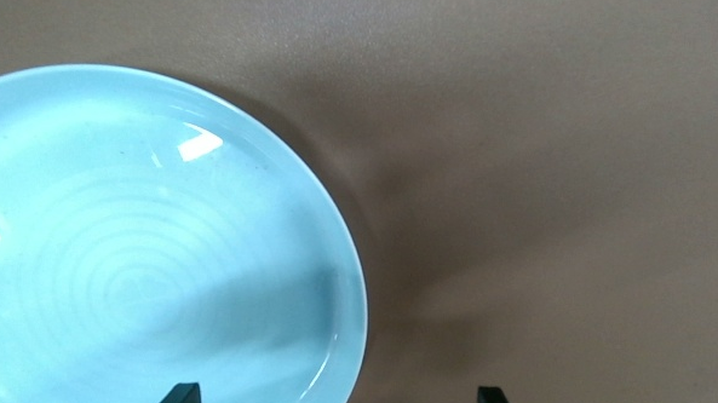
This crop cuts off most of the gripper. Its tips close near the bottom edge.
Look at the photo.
Tell me the gap between the fingertips and the plate @ (166, 247). Use a full sentence.
Distance from the claw tips to the plate @ (166, 247) is estimated at 94 mm.

